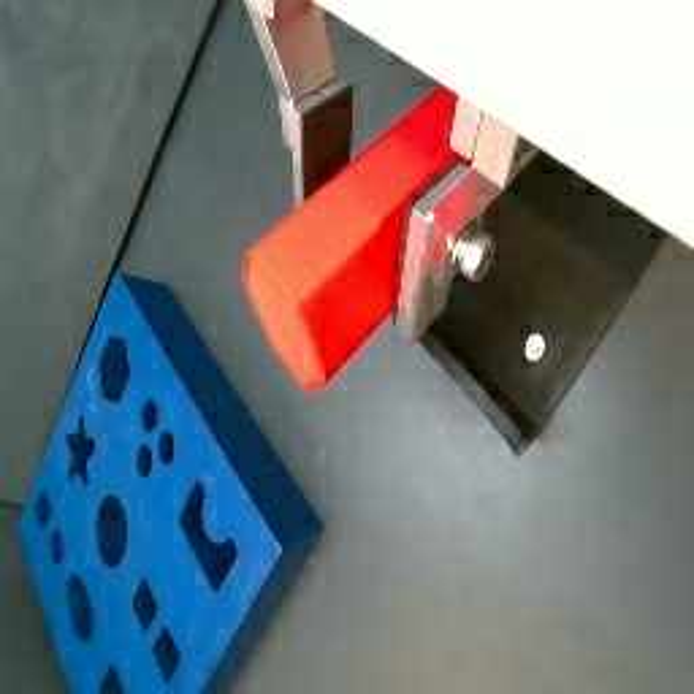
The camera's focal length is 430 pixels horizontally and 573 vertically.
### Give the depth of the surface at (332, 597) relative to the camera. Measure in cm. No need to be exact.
29 centimeters

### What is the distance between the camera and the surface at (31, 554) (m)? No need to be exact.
0.39 meters

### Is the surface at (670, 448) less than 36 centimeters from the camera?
Yes

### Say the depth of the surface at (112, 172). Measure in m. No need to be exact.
0.40 meters

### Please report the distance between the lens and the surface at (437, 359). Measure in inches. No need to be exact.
8 inches

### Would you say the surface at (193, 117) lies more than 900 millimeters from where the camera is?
No

